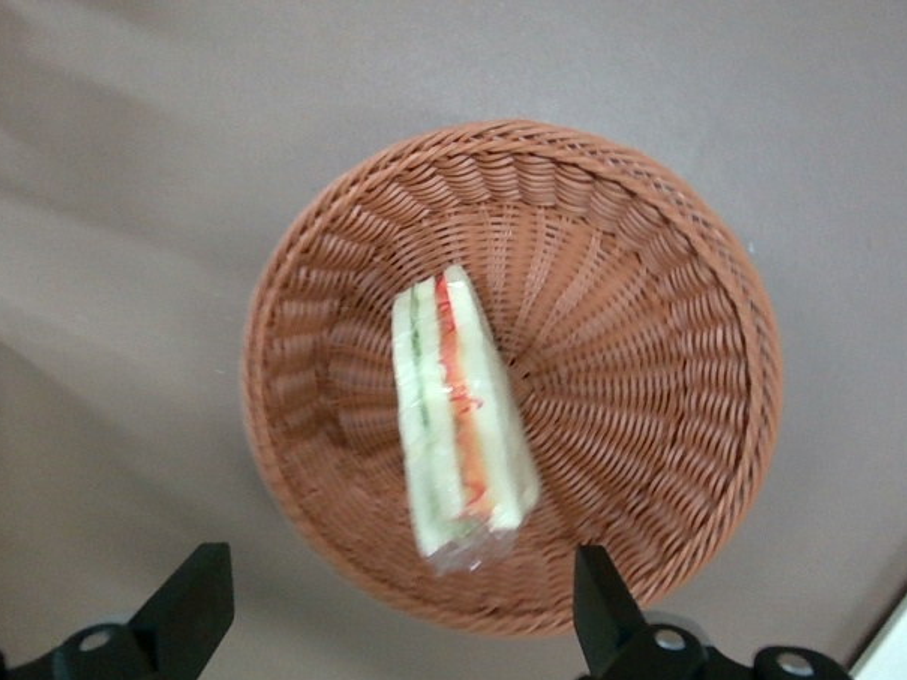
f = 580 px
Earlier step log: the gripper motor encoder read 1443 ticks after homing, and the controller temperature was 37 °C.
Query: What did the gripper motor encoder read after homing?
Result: 1443 ticks
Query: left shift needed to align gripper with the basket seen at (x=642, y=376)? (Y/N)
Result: N
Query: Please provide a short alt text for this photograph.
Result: A wrapped sandwich lies in a round wicker basket on a grey surface, with two black gripper fingers at the lower edge.
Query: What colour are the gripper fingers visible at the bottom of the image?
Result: The gripper fingers are black.
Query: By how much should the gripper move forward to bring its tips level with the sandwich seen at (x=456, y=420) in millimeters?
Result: Approximately 116 mm
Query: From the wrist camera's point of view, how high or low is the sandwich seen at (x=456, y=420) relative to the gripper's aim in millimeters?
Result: Up by 8 mm
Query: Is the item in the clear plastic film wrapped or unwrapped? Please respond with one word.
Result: Wrapped
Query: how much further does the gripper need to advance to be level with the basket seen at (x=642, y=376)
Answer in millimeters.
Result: Approximately 181 mm
